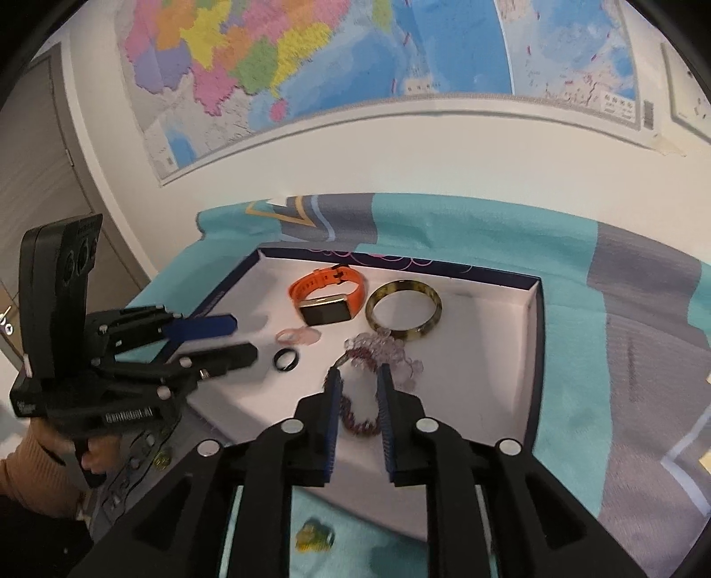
### how wide is the orange watch at pixel [339, 307], more than 30 mm? Write 1 for yes and 0 for no.
1

